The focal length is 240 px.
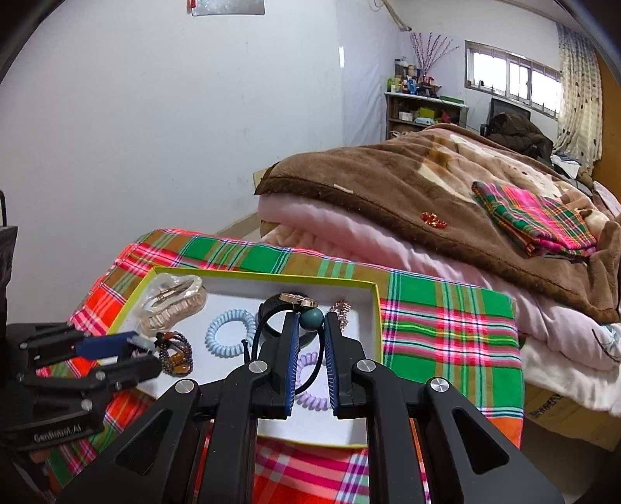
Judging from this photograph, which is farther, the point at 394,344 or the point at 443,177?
the point at 443,177

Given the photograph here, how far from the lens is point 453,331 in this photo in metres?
0.204

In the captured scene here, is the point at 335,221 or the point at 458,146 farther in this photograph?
the point at 458,146

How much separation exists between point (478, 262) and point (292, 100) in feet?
4.055

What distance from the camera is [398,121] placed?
1805mm

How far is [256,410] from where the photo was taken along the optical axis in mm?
65

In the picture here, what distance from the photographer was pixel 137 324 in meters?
0.234

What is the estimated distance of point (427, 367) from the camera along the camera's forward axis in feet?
0.591

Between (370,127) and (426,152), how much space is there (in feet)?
4.573

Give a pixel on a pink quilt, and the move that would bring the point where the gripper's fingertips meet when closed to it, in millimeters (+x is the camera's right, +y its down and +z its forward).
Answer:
(349, 233), offset (68, -83, 273)

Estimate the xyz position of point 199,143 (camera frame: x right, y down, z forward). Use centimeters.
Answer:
(-46.9, -50.1, 86.1)

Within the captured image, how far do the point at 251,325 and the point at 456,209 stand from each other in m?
0.462

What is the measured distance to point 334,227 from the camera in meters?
0.414

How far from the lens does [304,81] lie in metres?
1.088

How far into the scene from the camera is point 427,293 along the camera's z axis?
24.3cm

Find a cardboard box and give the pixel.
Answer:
[563,411]

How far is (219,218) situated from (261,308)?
3.244 ft

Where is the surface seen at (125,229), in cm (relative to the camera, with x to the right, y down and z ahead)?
(-74.4, -12.5, 75.6)

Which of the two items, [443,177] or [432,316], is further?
[443,177]

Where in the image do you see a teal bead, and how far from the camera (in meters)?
(311,318), 0.116 meters
